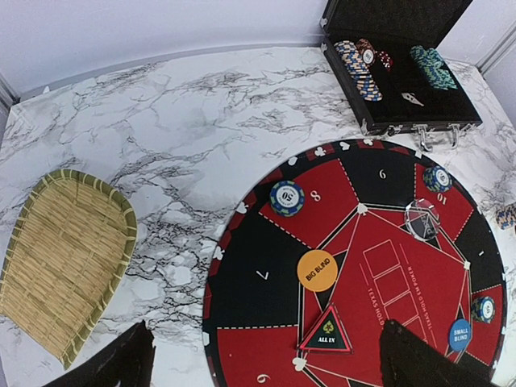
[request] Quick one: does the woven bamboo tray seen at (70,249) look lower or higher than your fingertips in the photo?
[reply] higher
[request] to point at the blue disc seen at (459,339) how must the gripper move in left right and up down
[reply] 279 mm to the right, 212 mm down
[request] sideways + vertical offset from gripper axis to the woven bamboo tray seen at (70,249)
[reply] 232 mm to the left, 79 mm down
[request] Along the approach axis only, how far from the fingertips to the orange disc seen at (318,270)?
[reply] ~177 mm
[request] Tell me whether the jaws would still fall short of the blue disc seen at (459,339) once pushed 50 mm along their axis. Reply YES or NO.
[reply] YES
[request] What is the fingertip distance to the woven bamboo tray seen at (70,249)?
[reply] ~290 mm
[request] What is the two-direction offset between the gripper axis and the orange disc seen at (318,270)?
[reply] 61 mm to the right, 112 mm down
